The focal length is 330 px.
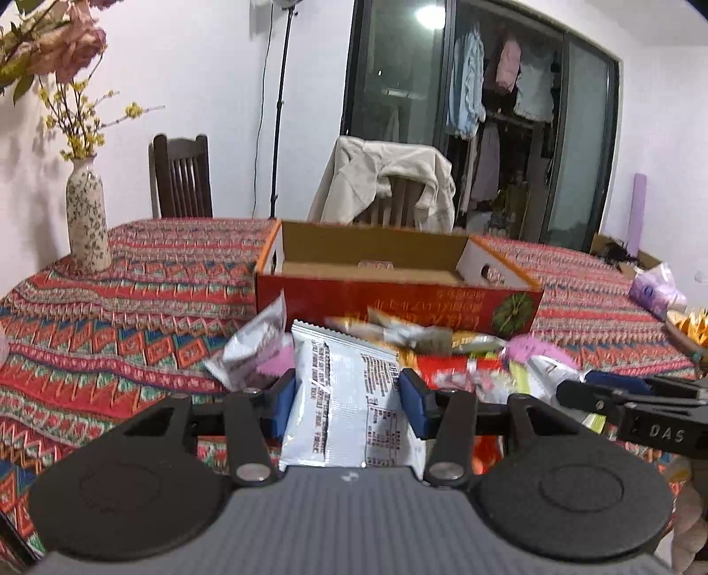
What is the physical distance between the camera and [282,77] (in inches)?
61.94

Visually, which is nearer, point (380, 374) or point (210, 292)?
point (380, 374)

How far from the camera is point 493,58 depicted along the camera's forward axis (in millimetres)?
2210

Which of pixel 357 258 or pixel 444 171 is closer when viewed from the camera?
pixel 357 258

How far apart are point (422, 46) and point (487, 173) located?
1832mm

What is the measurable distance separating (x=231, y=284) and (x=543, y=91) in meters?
3.459

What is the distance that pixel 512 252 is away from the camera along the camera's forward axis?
753 mm

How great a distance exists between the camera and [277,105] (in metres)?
1.636

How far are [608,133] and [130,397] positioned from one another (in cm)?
331.2

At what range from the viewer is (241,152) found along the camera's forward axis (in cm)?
153.6

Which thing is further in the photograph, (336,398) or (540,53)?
(540,53)

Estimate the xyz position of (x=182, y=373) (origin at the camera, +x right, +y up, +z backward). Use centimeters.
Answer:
(-15.3, -7.1, -26.4)

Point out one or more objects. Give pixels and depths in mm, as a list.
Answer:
- open red cardboard box [398, 292]: 324 mm
- white snack packet [350, 398]: 134 mm

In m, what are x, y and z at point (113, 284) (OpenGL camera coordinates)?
(-0.349, 0.015, -0.392)

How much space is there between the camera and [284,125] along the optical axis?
1.726m

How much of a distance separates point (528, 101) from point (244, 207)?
277.4 centimetres

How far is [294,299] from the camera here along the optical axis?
317 millimetres

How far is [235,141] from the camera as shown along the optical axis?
1.430 m
